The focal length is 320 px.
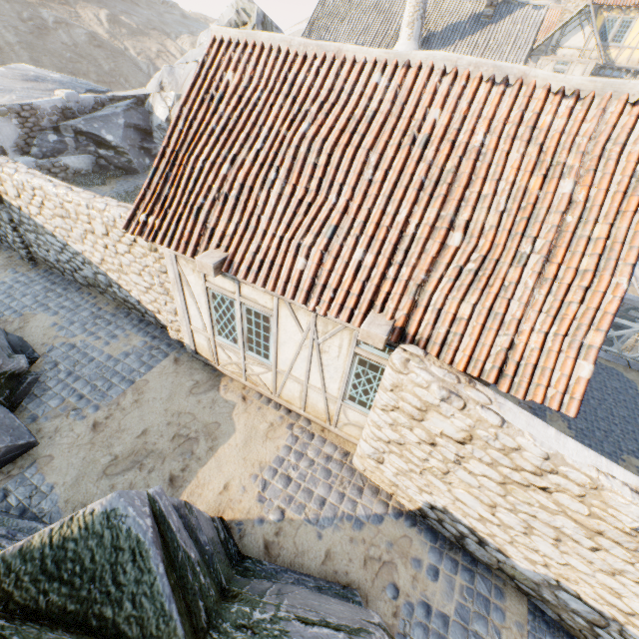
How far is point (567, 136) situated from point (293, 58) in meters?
4.61

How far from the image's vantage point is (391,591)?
473cm

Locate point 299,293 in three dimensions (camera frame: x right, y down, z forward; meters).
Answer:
(-0.32, -0.41, 4.97)

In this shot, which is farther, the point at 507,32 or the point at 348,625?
the point at 507,32

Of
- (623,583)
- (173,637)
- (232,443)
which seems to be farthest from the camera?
(232,443)

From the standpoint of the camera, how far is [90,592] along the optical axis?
2533 mm

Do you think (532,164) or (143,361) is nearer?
(532,164)

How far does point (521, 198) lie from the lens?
4316mm

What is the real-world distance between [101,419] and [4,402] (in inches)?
68.1

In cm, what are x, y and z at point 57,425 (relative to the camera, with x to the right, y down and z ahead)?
(-500, 203, 610)

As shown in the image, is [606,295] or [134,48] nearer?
[606,295]

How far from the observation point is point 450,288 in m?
4.37

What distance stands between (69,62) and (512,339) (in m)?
56.4

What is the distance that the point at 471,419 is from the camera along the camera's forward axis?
150 inches

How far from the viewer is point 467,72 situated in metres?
4.77

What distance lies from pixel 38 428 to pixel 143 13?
3331 inches

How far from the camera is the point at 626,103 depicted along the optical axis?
419 centimetres

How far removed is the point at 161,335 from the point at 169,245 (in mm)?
3251

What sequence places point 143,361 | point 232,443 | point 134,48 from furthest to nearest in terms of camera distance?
point 134,48
point 143,361
point 232,443

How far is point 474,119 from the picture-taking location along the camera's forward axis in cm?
464

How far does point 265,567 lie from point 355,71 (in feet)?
25.9

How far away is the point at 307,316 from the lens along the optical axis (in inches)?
202

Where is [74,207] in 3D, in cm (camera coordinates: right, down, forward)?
(-554, -254, 723)
